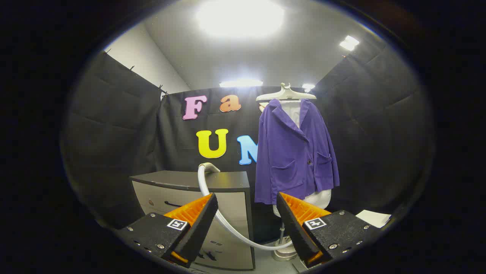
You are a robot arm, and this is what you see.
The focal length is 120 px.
Which sits closer to the camera, the purple jacket located at (x=294, y=152) or the grey drawer cabinet located at (x=197, y=189), in this frame?
Answer: The grey drawer cabinet.
What's the distance between the spot at (x=155, y=177) and the purple jacket located at (x=294, y=152)?
Answer: 68.5cm.
Between the spot at (x=155, y=177) and the spot at (x=243, y=95), what's closest to the camera?
Answer: The spot at (x=155, y=177).
Determine whether the spot at (x=257, y=88) is positioned farther from the camera than the spot at (x=267, y=185). True or false?
Answer: True.
What's the z-distance of the spot at (x=319, y=174) from the camera?
Answer: 54.5cm.
Which is nearest the camera out of the spot at (x=290, y=106) and the spot at (x=214, y=230)?
Answer: The spot at (x=214, y=230).
Using depth, how far is the spot at (x=319, y=174) from the grey drawer cabinet located at (x=197, y=189)?
Answer: 57.1cm.
